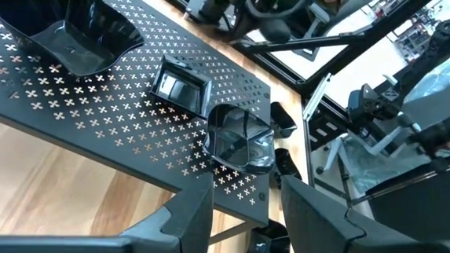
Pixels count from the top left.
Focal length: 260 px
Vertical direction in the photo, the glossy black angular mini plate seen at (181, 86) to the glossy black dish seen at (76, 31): up.
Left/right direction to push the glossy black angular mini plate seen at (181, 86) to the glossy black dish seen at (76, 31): left.
